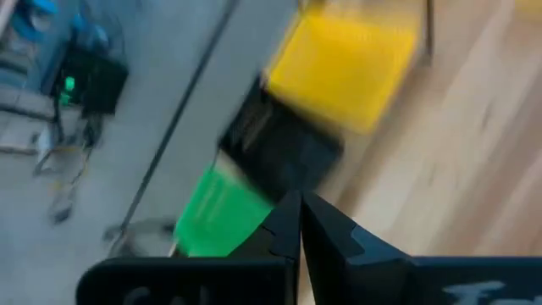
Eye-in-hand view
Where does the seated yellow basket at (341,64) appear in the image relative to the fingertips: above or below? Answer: The seated yellow basket at (341,64) appears above the fingertips in the image.
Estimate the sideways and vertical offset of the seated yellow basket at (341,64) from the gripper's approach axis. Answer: To center the seated yellow basket at (341,64) on the tool axis, the gripper moves 7.3 cm right and 4.5 cm up.
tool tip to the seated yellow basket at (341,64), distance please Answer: The seated yellow basket at (341,64) sits 27.4 cm from the gripper's fingertips.
